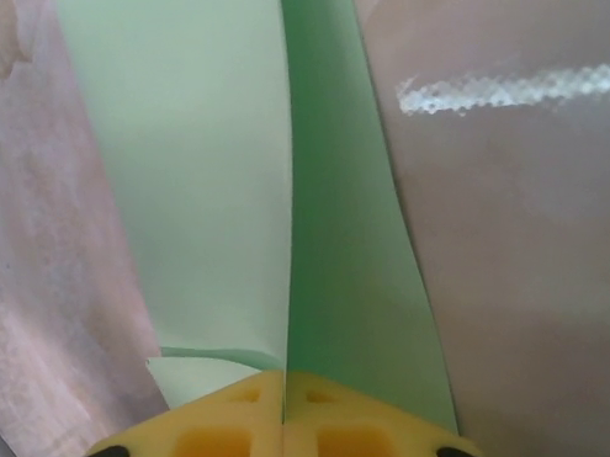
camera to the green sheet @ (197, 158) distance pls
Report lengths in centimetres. 11.1 centimetres.
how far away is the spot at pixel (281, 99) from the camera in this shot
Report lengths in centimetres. 8.9 centimetres.
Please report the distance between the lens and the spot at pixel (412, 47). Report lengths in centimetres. 7.0 centimetres.
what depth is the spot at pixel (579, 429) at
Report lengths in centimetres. 6.9 centimetres.
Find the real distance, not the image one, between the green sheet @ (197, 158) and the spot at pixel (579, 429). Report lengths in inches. 3.4 inches.
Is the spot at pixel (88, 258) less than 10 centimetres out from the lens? No.
